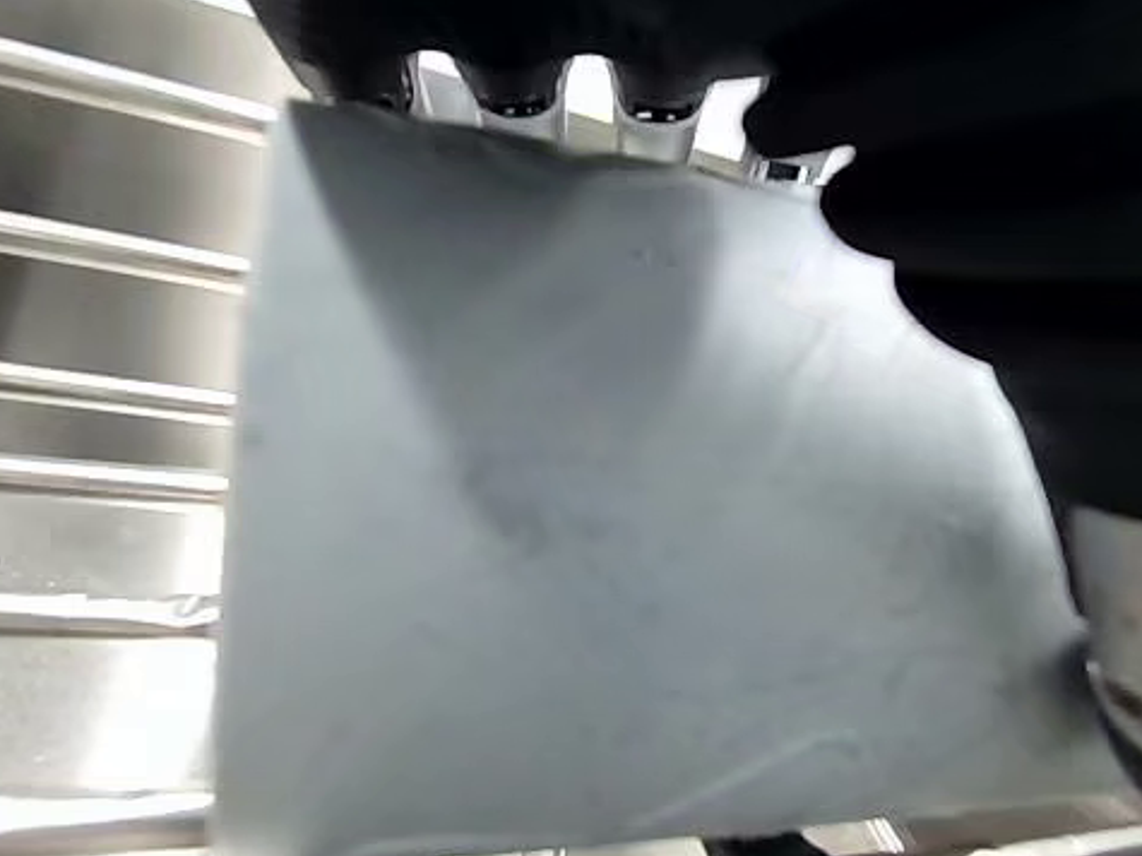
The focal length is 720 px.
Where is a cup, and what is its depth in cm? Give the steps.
Pixel: (609, 535)
Edges: (668, 837), (685, 169)
Size in the image = sqrt((685 - 668)**2 + (837 - 169)**2) = 668 px
Real size ~ 7.7 cm
Distance from the camera = focal length * real size / size in the image = 720 * 7.7 / 668 = 8.3 cm
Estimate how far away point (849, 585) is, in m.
0.08
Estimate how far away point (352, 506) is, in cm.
6.9
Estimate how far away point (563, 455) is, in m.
0.08
